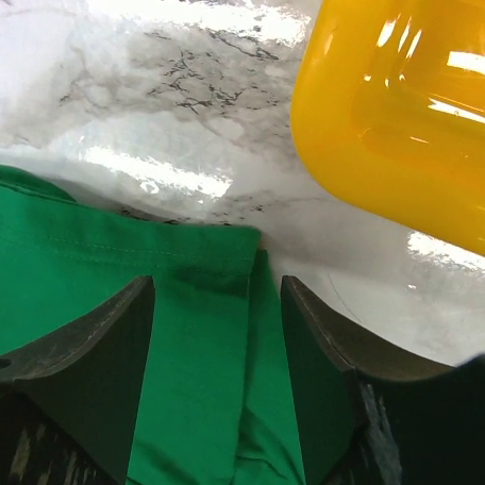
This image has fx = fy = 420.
What forward advance puts the fingertips level with the yellow tray at pixel x=442, y=134? Roughly is fine.

About 21mm.

Within 50mm, is the end effector aimed at the yellow tray at pixel x=442, y=134?

No.

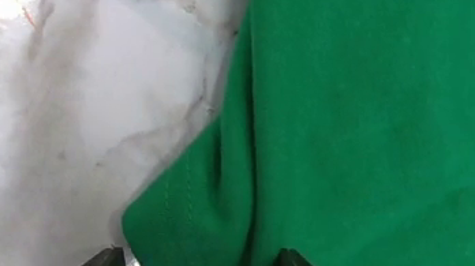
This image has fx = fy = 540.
What forward advance puts the fingertips level with the t-shirt at pixel x=423, y=107? Roughly is fine.

About 26mm.

Within 42mm, is the end effector aimed at the t-shirt at pixel x=423, y=107?

No.

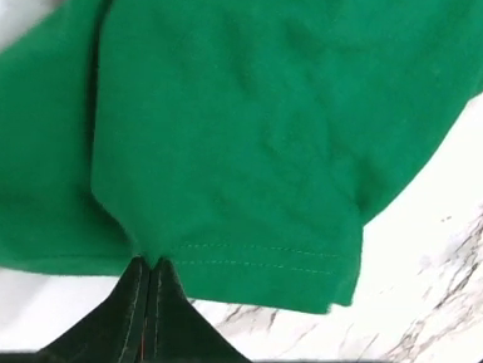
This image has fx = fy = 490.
What forward advance puts the fingertips level with the t-shirt at pixel x=271, y=89? Roughly is fine.

About 56mm.

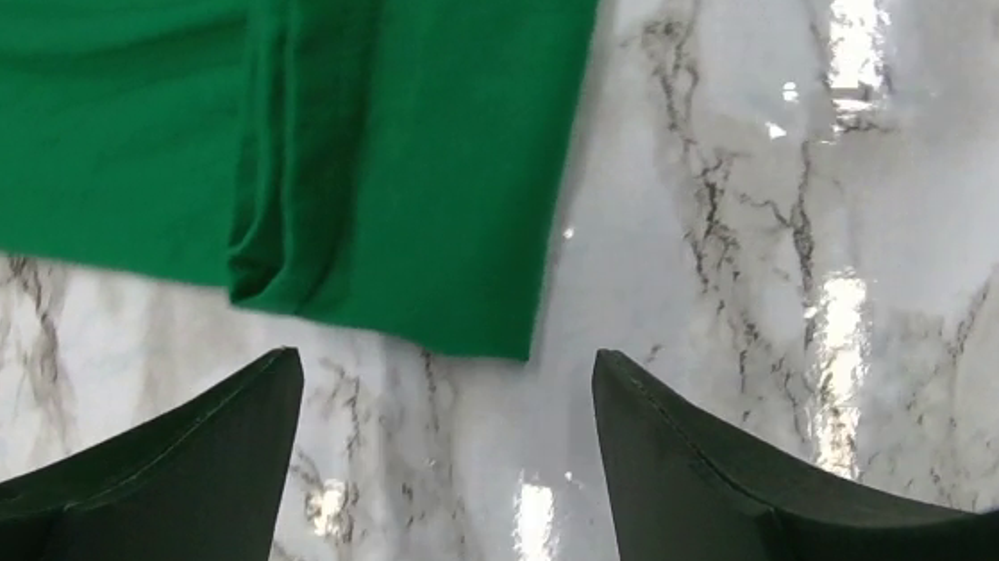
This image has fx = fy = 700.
What forward advance puts the fingertips level with the shirt at pixel x=258, y=74? Roughly is fine.

About 48mm.

